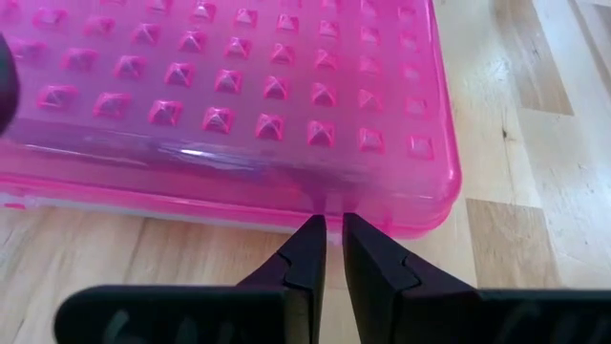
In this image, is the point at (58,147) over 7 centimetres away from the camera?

Yep.

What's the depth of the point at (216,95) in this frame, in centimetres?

Looks like 10.8 centimetres.

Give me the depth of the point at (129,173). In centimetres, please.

It's about 10.0 centimetres away.

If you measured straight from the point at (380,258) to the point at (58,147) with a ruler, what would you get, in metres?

Just about 0.100 metres.

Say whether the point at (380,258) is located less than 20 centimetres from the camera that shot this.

Yep.

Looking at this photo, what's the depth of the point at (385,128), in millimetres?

Around 112 millimetres.

